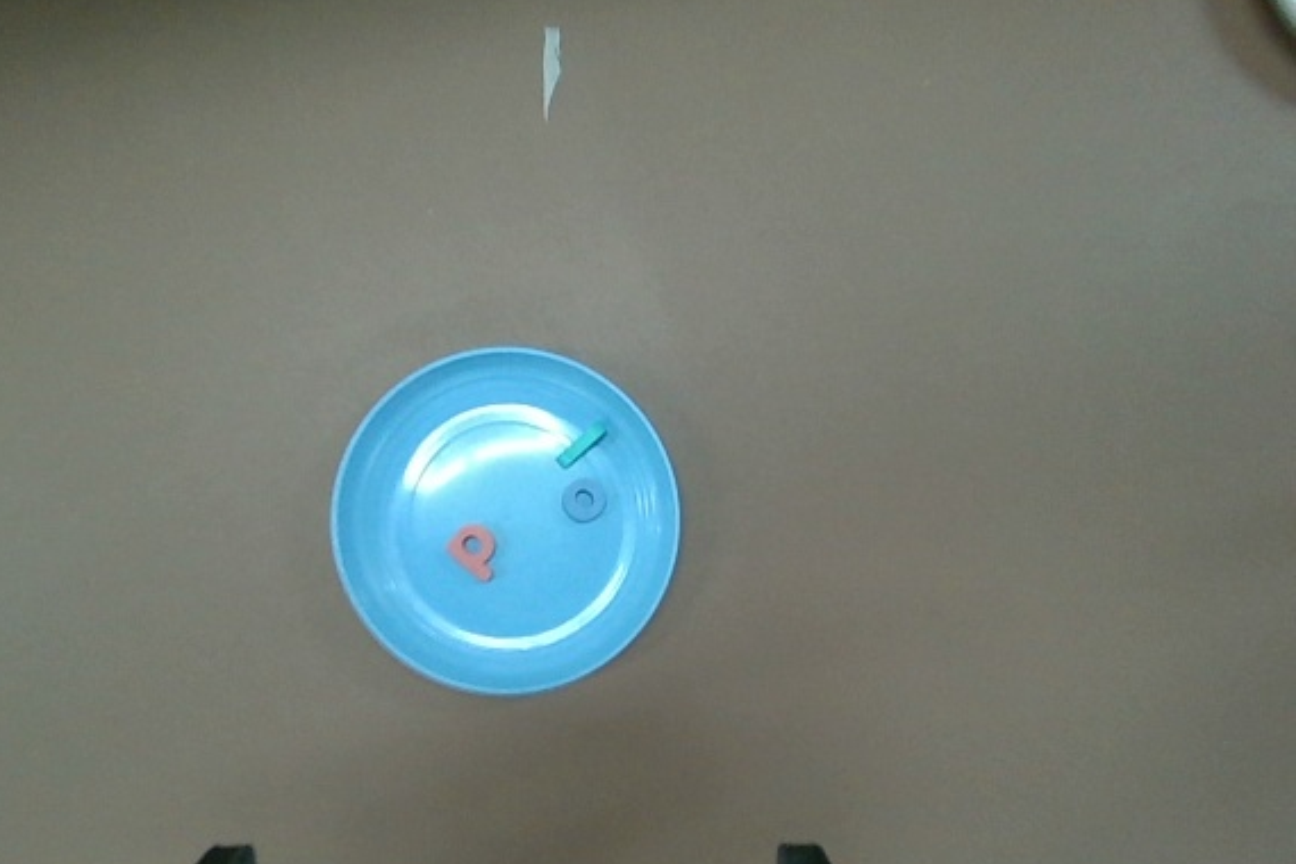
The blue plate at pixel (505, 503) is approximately 197 mm in width.
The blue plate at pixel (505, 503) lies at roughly 520 mm from the camera.
